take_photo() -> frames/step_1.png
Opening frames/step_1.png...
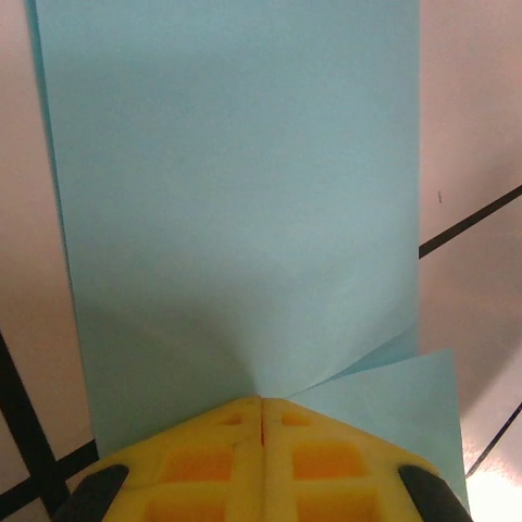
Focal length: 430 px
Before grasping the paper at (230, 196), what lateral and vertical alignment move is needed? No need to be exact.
1 cm left / 5 cm up.
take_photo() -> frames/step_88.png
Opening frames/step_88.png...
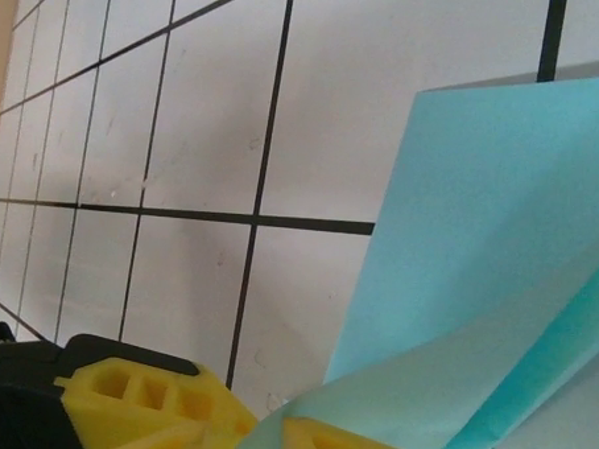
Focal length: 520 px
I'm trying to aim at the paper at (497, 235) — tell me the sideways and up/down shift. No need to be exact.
6 cm right / 2 cm up.
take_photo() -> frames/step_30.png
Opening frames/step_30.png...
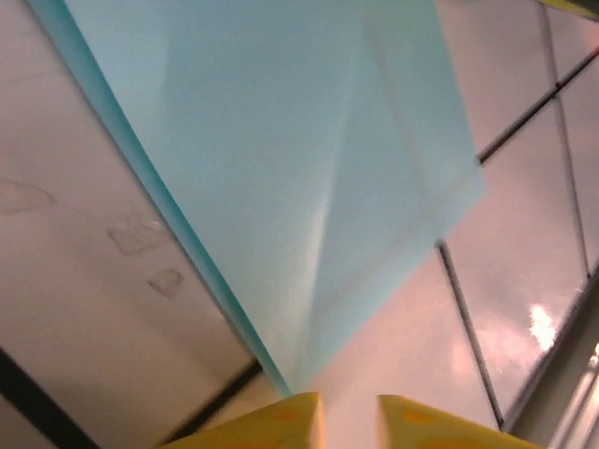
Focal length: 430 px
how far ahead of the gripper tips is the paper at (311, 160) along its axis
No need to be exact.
Roughly 3 cm.
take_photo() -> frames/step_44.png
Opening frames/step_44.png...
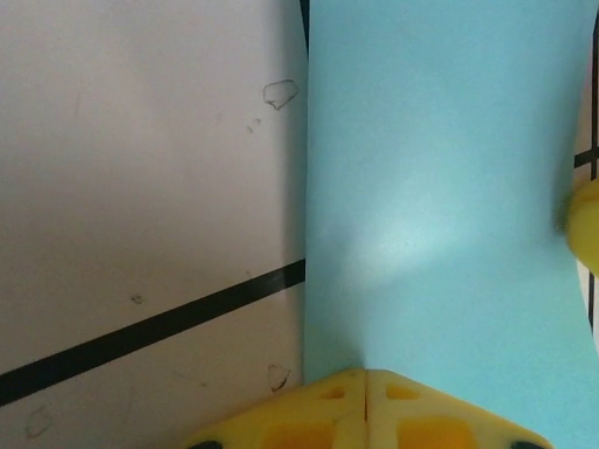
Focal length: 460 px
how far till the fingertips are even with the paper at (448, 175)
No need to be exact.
Roughly 3 cm.
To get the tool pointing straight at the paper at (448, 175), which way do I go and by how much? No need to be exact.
2 cm right / 4 cm up.
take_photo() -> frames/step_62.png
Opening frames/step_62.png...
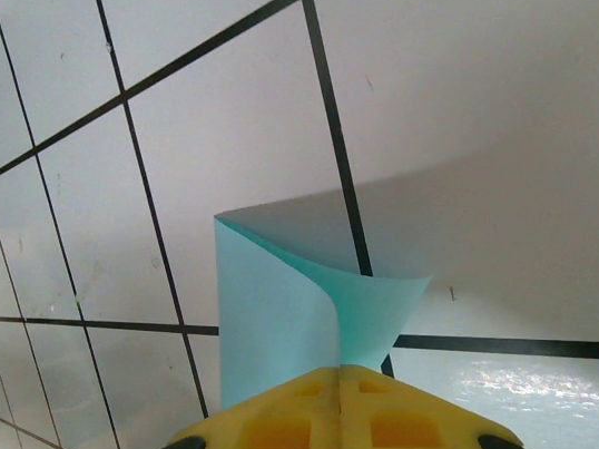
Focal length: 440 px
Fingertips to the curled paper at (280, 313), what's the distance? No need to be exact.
Roughly 5 cm.
